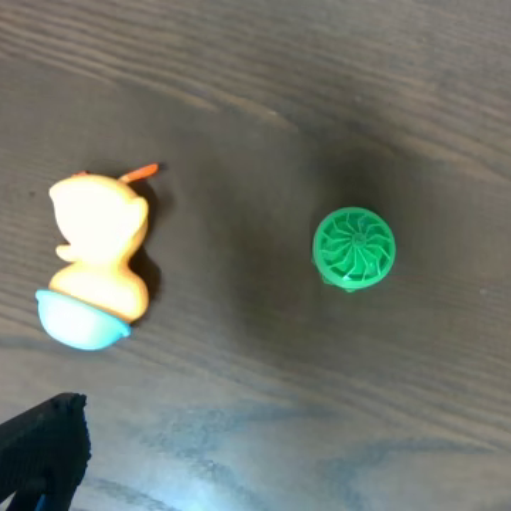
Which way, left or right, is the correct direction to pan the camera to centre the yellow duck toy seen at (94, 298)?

left

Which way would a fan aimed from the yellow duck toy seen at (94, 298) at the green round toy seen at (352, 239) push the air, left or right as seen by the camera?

right

